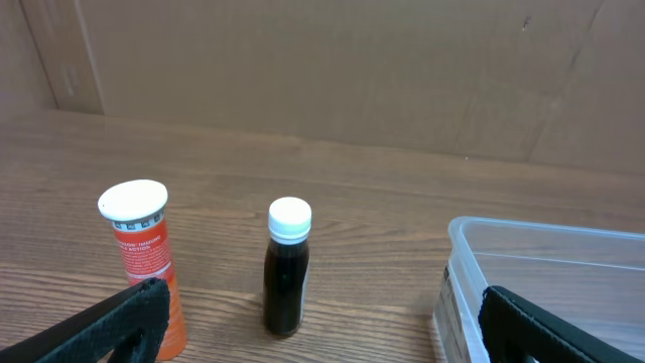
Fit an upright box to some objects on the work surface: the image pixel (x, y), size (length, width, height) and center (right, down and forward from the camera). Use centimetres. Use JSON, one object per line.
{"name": "black bottle", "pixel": [287, 256], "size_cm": [3.3, 2.9, 11.1], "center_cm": [-2.6, 7.1, 24.5]}

